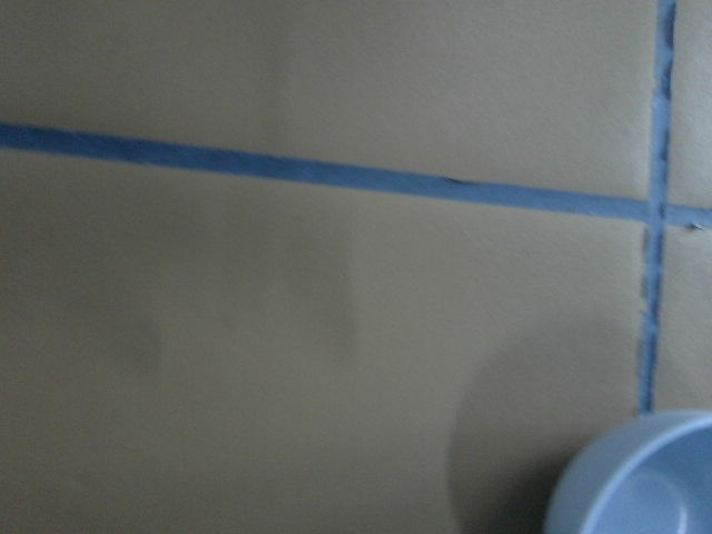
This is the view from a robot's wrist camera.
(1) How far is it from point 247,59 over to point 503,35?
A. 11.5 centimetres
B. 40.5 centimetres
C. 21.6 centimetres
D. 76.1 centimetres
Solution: A.
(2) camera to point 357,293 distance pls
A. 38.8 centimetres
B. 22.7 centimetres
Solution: B.
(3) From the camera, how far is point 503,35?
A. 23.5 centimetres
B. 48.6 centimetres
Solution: A.
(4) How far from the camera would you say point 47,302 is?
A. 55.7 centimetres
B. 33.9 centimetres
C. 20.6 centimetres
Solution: C.
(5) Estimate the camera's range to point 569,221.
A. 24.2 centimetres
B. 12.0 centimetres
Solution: A.
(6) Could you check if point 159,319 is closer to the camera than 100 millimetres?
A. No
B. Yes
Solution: A.
